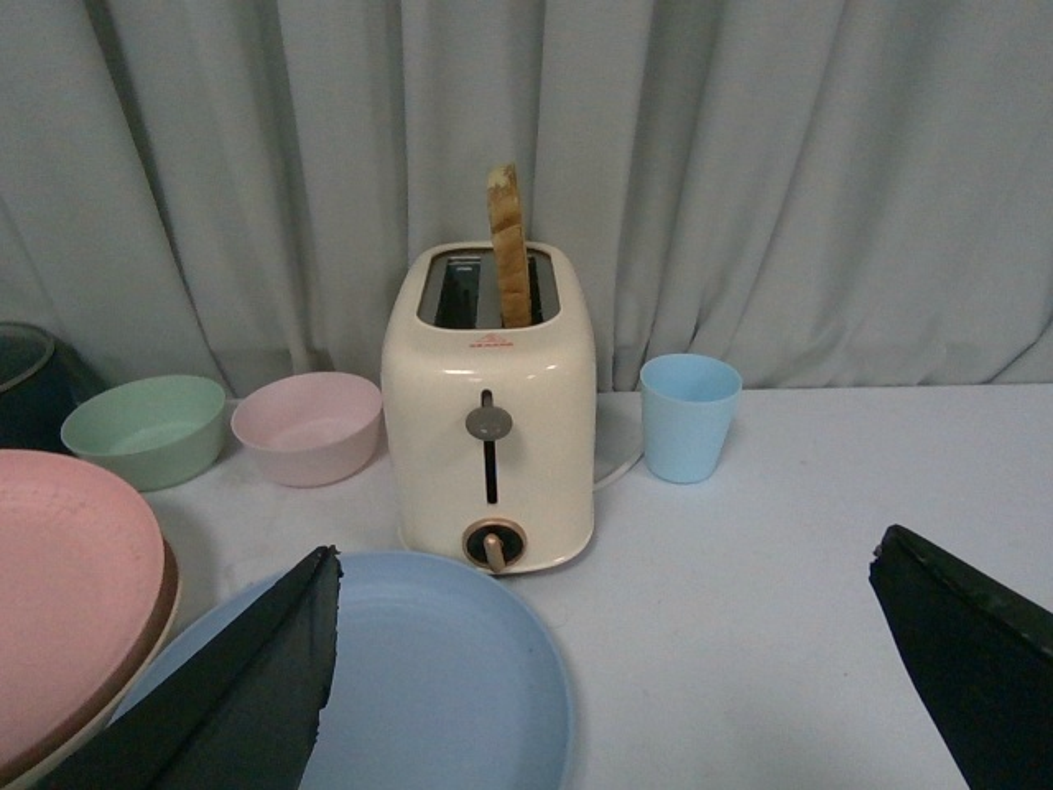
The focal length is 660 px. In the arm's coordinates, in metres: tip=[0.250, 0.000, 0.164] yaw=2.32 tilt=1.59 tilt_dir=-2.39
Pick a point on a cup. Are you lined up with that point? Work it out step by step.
Cup: at (690, 417)
Spot straight below the gripper: below the picture
Error right in the picture ≈ 0.107 m
Error up in the picture ≈ 0.336 m
Picture right, in the arm's axes = (cos(yaw), sin(yaw)) = (cos(2.32), sin(2.32)) = (-0.681, 0.732)
Picture up, in the arm's axes = (-sin(yaw), cos(yaw)) = (-0.732, -0.681)
Move = error right × picture right + error up × picture up = 0.107 × (-0.681, 0.732) + 0.336 × (-0.732, -0.681) = (-0.319, -0.150) m
Target = tip + move = (0.250, 0.000) + (-0.319, -0.150) = (-0.069, -0.150) m
Length of the move = √((-0.319)² + (-0.150)²) = 0.353 m
Lined up (within 0.02 m)? 0.353 ≥ 0.02, so no
